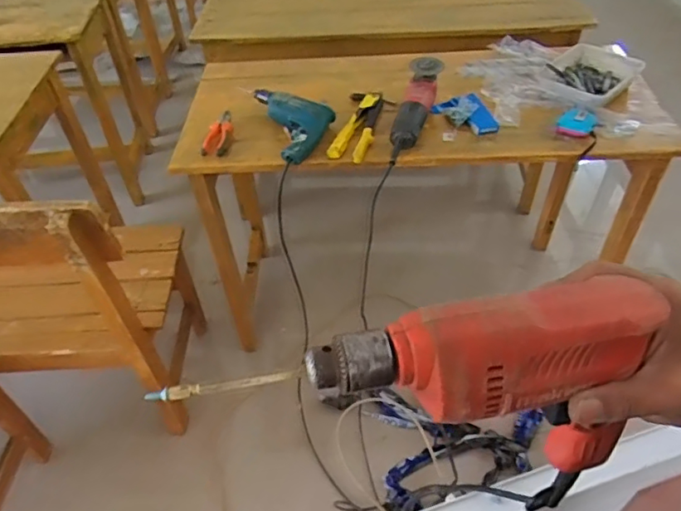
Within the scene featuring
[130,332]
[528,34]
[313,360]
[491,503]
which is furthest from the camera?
[528,34]

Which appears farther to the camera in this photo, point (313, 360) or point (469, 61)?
point (469, 61)

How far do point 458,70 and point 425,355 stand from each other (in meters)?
1.22

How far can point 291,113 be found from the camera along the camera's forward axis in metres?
1.19

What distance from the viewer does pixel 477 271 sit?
6.303 ft

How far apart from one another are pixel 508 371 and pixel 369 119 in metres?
0.98

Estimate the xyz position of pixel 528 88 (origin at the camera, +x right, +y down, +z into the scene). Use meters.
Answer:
(0.442, -0.393, 1.281)

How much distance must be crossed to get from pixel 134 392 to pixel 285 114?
86.8 centimetres

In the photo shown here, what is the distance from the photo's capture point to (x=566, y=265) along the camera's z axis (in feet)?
6.36

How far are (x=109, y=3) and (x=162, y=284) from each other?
4.343 feet

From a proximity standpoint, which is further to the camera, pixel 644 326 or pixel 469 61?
pixel 469 61

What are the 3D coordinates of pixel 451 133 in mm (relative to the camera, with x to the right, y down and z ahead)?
(239, -264, 1171)

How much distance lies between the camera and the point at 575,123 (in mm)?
1188

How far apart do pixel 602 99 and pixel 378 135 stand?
502mm

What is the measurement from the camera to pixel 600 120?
118.7 centimetres

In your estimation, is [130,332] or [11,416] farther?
[11,416]

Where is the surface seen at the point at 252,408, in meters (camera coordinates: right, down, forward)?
(-0.253, 0.439, 1.545)

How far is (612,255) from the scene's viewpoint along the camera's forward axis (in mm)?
1400

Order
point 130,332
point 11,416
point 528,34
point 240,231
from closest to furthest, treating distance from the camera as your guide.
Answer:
point 130,332, point 11,416, point 528,34, point 240,231

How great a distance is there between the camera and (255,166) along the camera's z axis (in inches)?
45.23

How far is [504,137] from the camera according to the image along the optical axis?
1186 millimetres

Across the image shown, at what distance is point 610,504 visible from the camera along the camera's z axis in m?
0.82

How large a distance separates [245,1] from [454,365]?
1.78m
